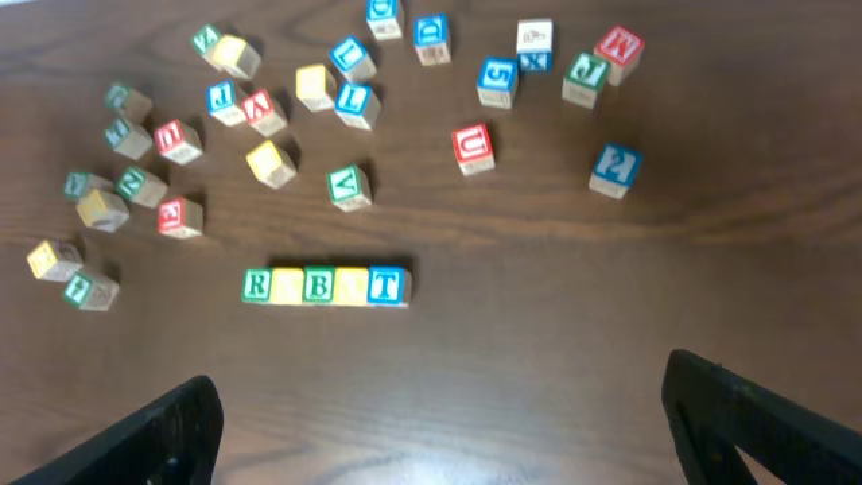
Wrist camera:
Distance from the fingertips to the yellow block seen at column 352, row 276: 0.29 m.
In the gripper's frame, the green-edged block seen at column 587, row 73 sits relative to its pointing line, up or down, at 0.05 m up.
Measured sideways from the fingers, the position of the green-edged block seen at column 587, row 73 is 0.13 m to the right.
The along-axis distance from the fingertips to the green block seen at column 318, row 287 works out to 0.26 m.
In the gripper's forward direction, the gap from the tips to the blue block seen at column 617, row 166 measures 0.26 m.
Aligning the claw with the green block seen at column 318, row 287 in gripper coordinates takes 0.10 m to the left and 0.12 m down.
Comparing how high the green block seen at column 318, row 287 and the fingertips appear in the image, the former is higher.
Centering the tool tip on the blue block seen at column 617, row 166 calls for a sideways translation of 0.15 m to the right.
